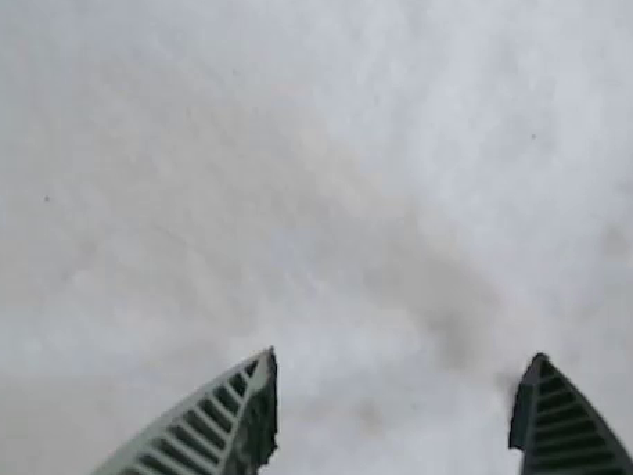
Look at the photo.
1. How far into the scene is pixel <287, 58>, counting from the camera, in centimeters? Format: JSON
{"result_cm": 12.4}
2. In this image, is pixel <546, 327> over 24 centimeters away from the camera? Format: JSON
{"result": false}
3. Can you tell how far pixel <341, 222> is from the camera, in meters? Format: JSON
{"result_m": 0.130}
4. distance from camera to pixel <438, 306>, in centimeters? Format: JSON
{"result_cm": 13.2}
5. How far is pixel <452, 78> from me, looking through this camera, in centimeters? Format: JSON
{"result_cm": 12.4}
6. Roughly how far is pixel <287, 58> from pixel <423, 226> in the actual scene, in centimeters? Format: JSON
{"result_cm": 4.3}
